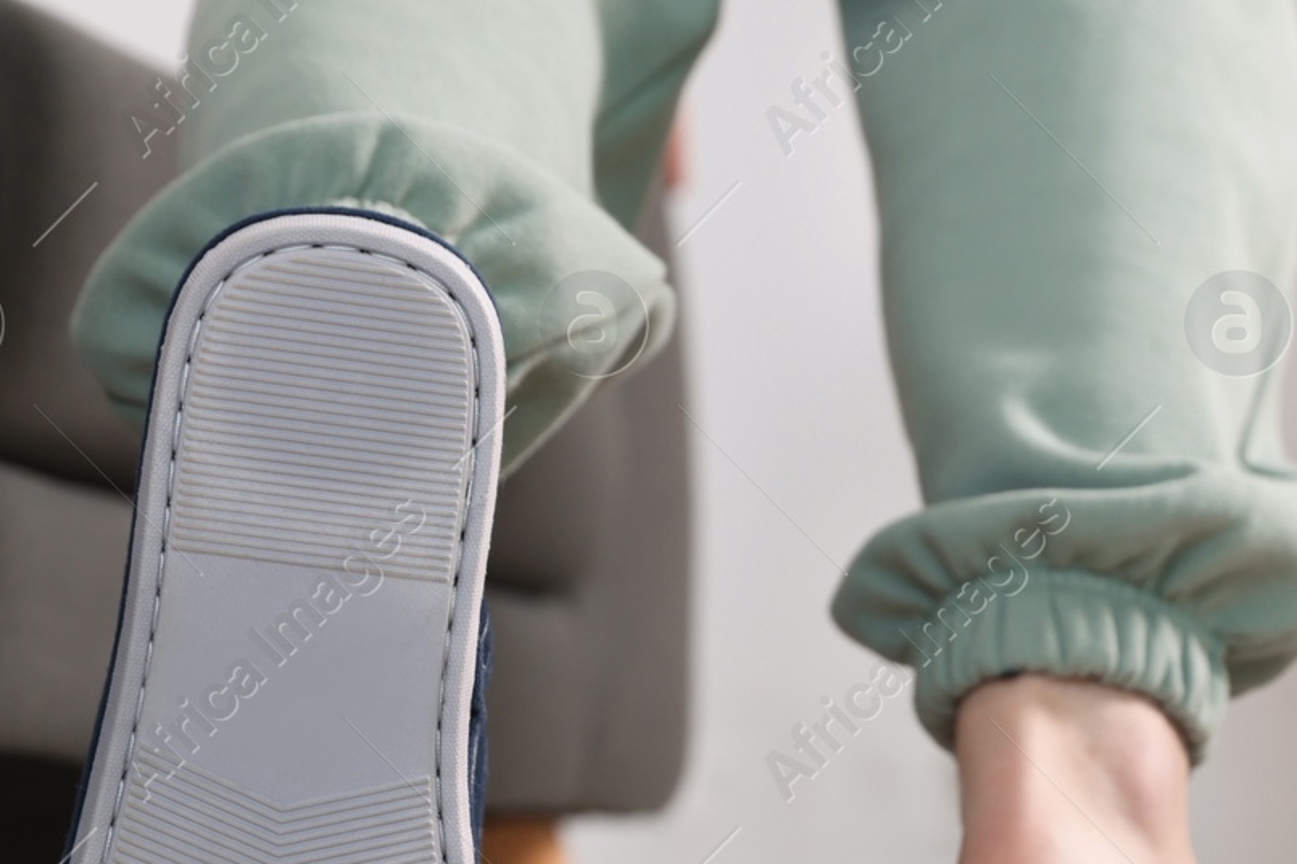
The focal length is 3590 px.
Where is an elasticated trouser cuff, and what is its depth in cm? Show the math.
Position in the image: (1072, 647)
Opposite edges: (917, 637), (1220, 660)
Apparent size = sqrt((1220 - 917)^2 + (660 - 637)^2) = 304 px
Physical size: about 8.3 cm
Depth = focal length * physical size / apparent size = 3590 * 8.3 / 304 = 98.0 cm
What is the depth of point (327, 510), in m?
0.89
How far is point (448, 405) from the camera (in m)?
0.90
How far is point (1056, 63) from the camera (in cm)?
104.0
